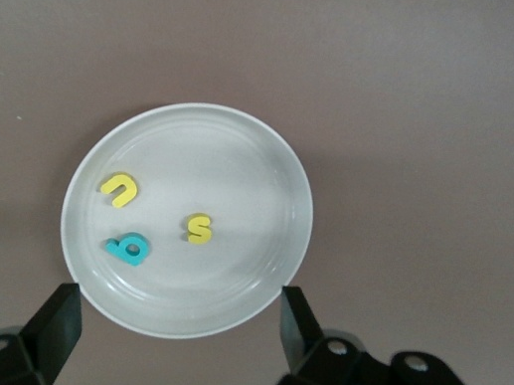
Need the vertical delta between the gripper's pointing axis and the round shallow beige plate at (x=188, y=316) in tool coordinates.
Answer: From the hand camera's perspective, the round shallow beige plate at (x=188, y=316) is offset from the gripper centerline by 100 millimeters down.
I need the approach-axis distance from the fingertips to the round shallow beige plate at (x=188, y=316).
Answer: Depth-wise, along the approach, the round shallow beige plate at (x=188, y=316) lies in front of the fingers by 163 millimeters.
